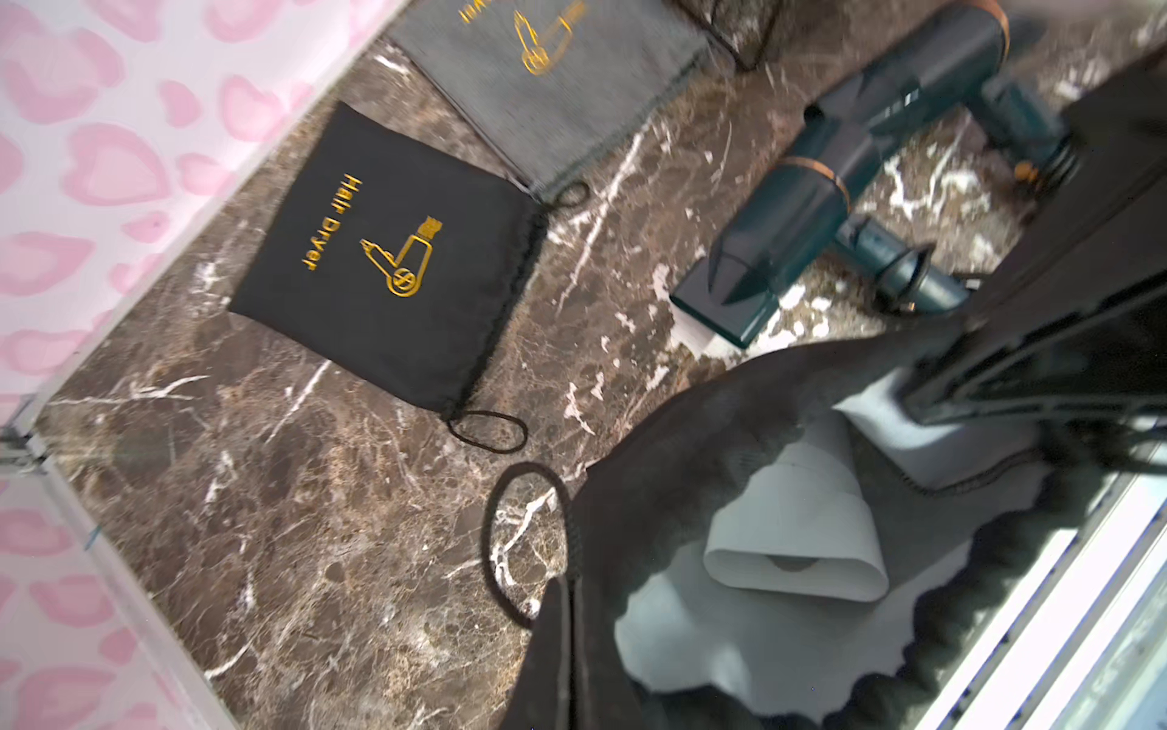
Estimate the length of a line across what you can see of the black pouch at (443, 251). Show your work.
Physical size ≈ 19.9 cm
Endpoints: (371, 382), (487, 172)
Apparent size = sqrt((487 - 371)^2 + (382 - 172)^2) = 240 px
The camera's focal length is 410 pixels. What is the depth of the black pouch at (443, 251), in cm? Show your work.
Distance = focal length * physical size / apparent size = 410 * 19.9 / 240 = 34.0 cm
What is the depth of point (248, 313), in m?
0.37
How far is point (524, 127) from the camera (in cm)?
36.7
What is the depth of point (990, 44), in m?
0.28
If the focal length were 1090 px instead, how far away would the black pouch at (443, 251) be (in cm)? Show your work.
Distance = focal length * physical size / apparent size = 1090 * 19.9 / 240 = 90.4 cm
